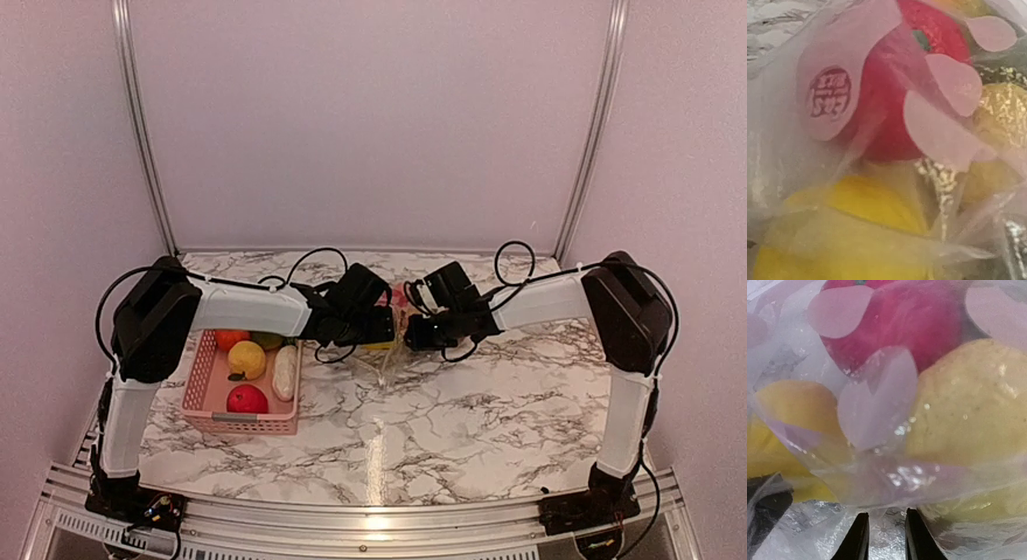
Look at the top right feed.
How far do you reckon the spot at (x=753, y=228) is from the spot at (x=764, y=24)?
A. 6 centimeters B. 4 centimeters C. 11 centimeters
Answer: C
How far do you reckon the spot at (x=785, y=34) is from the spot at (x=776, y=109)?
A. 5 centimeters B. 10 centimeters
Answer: A
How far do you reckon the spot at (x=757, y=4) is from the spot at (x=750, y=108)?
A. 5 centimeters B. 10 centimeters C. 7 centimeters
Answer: C
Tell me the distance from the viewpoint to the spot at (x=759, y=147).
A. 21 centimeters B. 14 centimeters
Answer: B
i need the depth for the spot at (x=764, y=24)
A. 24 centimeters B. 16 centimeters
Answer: B
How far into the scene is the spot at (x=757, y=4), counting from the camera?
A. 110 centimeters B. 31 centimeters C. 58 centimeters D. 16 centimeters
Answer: D
